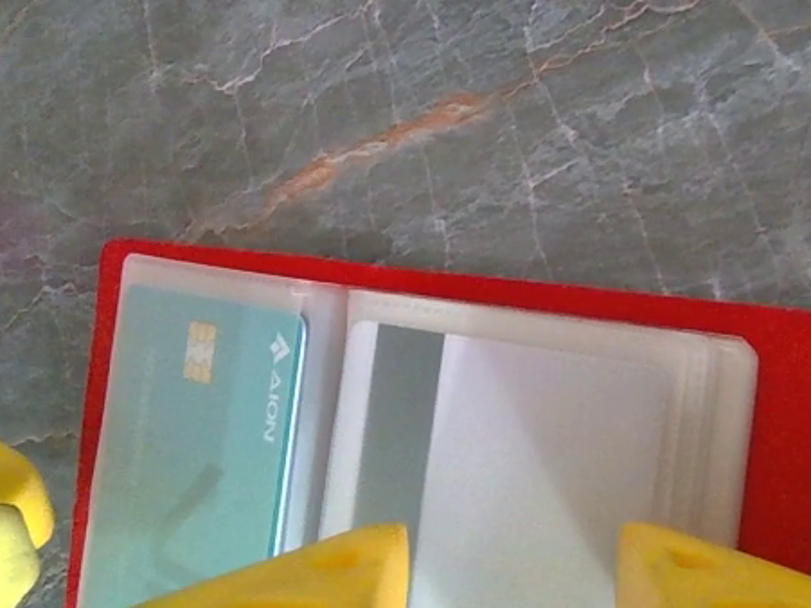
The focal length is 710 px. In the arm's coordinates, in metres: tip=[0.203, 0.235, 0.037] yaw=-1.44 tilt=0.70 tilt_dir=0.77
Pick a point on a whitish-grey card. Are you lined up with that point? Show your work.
Whitish-grey card: at (542, 461)
Spot straight below the gripper: (541, 542)
Gap right in the picture: about 0.000 m
Gap up in the picture: about 0.011 m
Picture right, in the arm's axes = (cos(yaw), sin(yaw)) = (cos(-1.44), sin(-1.44)) = (0.130, -0.991)
Picture up, in the arm's axes = (-sin(yaw), cos(yaw)) = (0.991, 0.130)
Move = gap right * picture right + gap up * picture up = 0.000 * (0.130, -0.991) + 0.011 * (0.991, 0.130) = (0.011, 0.001) m
Target = tip + move = (0.203, 0.235) + (0.011, 0.001) = (0.214, 0.236) m
Length of the move = sqrt(0.011^2 + 0.001^2) = 0.011 m
Lined up (within 0.02 m)? 0.011 < 0.02, so yes
